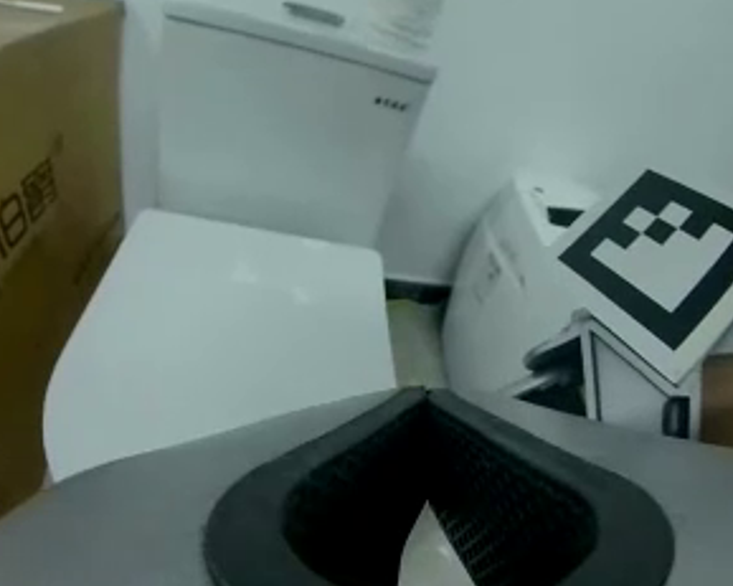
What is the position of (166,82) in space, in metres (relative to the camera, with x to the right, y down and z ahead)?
(-0.265, -0.254, 0.419)

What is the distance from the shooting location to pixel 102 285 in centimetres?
41.8

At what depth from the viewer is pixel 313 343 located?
18.10 inches

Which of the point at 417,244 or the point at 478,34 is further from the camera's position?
the point at 417,244

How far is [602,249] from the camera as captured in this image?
11.5 cm

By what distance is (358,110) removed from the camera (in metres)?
0.461

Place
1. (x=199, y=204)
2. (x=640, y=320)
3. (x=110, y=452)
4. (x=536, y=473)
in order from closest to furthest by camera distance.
(x=536, y=473) < (x=640, y=320) < (x=110, y=452) < (x=199, y=204)

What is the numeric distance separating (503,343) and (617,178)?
1.915 ft

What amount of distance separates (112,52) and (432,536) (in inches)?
43.01

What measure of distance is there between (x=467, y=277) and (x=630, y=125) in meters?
0.575

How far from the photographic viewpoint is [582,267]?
117mm

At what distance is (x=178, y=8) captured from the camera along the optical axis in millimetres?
353

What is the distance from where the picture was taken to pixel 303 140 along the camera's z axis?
19.07 inches

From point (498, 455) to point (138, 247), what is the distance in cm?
50.4

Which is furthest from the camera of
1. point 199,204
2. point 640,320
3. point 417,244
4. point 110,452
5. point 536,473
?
point 417,244

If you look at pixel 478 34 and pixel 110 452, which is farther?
pixel 478 34

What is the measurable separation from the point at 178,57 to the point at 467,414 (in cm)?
50.5

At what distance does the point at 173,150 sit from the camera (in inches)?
19.09

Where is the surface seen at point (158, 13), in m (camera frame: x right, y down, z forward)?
(-0.406, -0.488, 0.554)

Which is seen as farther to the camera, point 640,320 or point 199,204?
point 199,204

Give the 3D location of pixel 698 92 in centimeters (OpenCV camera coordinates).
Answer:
(87.9, -49.1, 69.6)

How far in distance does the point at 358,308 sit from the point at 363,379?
0.100 m

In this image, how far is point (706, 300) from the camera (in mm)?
87
